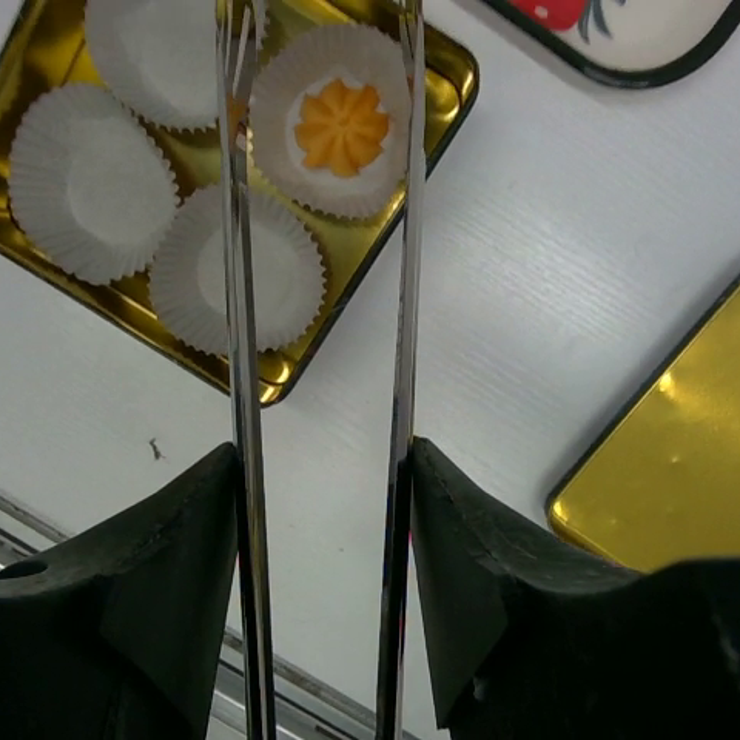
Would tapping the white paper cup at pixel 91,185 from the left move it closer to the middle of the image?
yes
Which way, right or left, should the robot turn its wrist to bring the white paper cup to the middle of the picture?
left
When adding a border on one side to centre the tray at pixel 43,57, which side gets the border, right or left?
left
